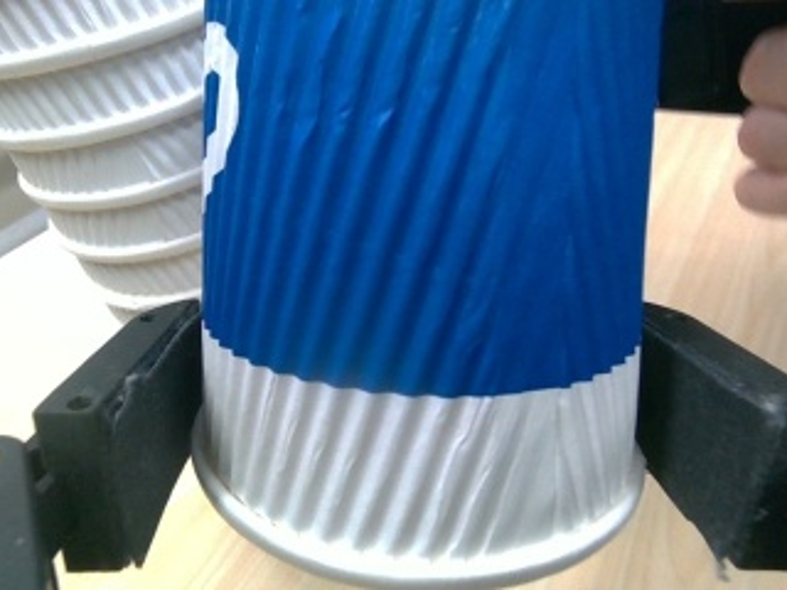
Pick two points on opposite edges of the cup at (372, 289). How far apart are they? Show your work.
Physical size ≈ 5.6 cm
Edge pixels: (202, 284), (640, 298)
Apparent size = sqrt((640 - 202)^2 + (298 - 284)^2) = 438 px
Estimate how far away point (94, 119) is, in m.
0.108
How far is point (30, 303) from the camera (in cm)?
39.9
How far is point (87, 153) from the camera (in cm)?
11.4
